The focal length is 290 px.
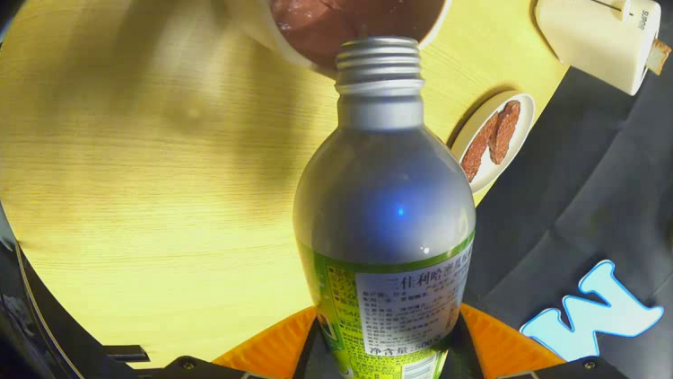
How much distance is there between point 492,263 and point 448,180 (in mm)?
706

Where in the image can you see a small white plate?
(493,139)

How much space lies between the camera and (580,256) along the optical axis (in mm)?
483

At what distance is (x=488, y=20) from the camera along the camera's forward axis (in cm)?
24.8

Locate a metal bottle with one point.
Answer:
[384,215]

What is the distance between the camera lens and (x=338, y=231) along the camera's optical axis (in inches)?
3.15

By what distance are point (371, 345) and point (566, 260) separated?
66.8 cm

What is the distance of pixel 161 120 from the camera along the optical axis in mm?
181

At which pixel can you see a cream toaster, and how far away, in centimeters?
[598, 29], 18.2 centimeters

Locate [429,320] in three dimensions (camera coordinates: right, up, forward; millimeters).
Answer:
(31, -53, 90)

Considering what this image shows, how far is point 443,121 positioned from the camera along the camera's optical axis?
0.33m

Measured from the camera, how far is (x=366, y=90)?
79mm

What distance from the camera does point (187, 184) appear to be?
0.22 metres

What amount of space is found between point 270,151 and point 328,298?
0.18 meters

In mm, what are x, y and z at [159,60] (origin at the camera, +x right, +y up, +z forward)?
(-125, 96, 153)

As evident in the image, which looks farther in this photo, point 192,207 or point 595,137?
point 595,137

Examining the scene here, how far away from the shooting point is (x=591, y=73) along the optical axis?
0.31 metres

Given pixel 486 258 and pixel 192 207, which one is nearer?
pixel 192 207

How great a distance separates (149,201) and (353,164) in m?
0.21

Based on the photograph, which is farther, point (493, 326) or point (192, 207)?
point (192, 207)
